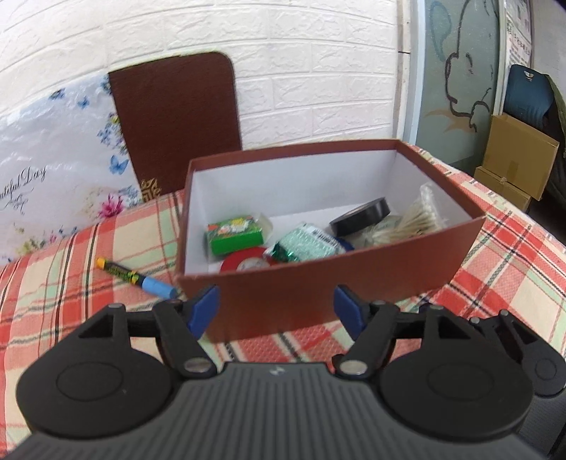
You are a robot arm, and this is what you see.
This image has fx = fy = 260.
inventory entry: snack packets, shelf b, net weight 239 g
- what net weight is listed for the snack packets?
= 239 g
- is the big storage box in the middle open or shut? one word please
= open
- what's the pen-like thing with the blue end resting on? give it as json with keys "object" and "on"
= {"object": "pen-like thing with the blue end", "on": "checked tablecloth"}
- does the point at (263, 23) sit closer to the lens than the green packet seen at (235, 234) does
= no
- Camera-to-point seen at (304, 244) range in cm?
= 25.3
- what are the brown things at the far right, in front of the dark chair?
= cardboard boxes
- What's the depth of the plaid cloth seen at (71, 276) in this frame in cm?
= 27.6
